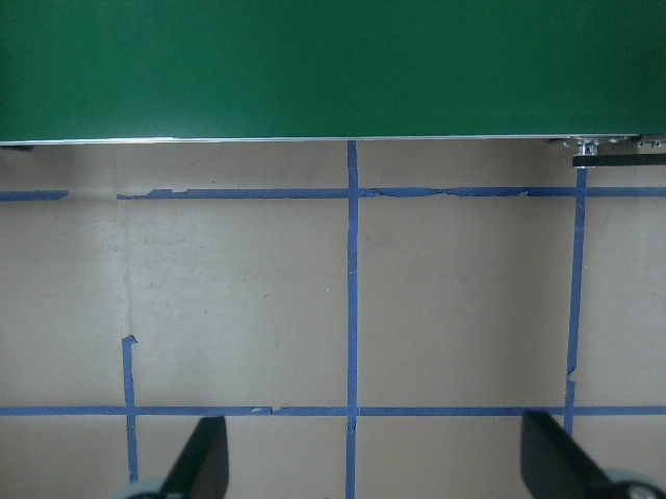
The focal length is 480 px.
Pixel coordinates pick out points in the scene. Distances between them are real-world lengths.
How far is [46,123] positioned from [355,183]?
0.950ft

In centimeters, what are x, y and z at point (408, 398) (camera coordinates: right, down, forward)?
(7.8, 16.5, 52.9)

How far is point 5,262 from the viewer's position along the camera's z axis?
51.5 centimetres

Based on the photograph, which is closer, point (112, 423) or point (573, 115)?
point (573, 115)

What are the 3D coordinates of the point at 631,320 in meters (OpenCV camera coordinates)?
(0.316, 0.077, 0.515)

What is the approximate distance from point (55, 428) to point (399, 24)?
555 mm

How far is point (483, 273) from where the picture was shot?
1.676 ft

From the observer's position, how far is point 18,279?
0.517 metres

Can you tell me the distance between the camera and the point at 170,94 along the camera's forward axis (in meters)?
0.419

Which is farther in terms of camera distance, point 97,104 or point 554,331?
point 554,331

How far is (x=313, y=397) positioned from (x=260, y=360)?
72mm

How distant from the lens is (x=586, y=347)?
1.705 ft

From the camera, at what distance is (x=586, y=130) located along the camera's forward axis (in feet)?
1.377

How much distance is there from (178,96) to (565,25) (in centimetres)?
33.9

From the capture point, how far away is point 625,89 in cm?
41.6

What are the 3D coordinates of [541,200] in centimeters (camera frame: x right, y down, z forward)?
(21.2, -5.1, 50.0)

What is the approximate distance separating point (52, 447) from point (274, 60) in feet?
1.597

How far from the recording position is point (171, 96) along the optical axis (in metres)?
0.420

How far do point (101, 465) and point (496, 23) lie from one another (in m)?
0.610

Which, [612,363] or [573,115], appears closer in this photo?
[573,115]

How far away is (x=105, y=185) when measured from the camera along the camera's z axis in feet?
1.654
